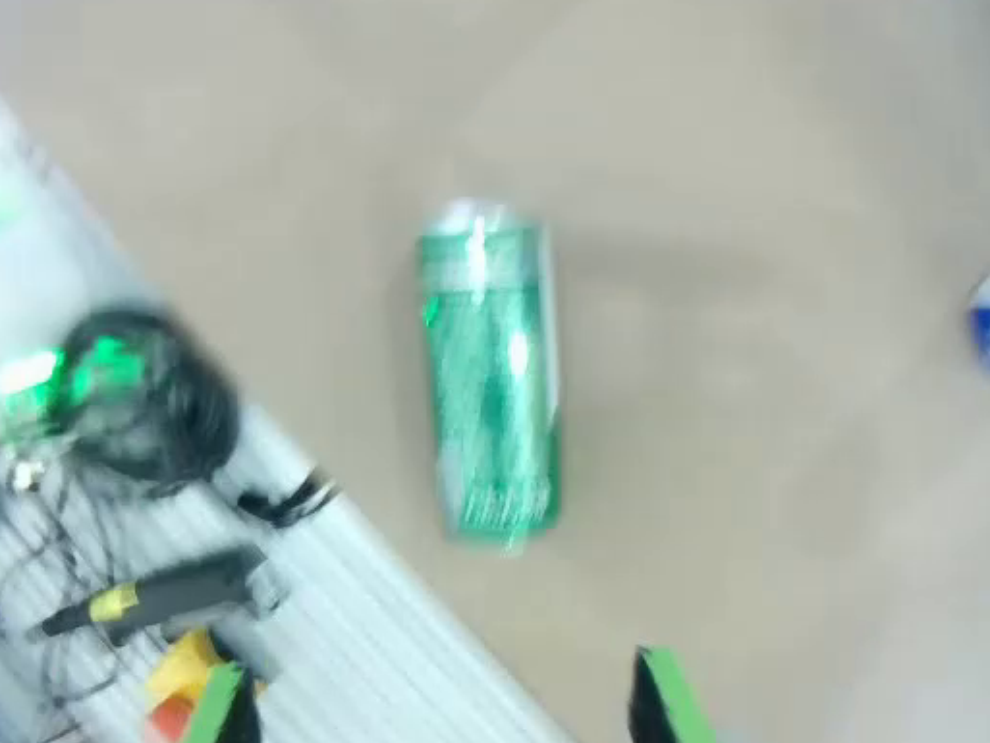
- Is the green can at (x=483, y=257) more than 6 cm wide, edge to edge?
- No.
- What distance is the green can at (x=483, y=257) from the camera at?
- 0.243 m from the camera.
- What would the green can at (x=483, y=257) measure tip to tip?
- My estimate is 0.140 m.
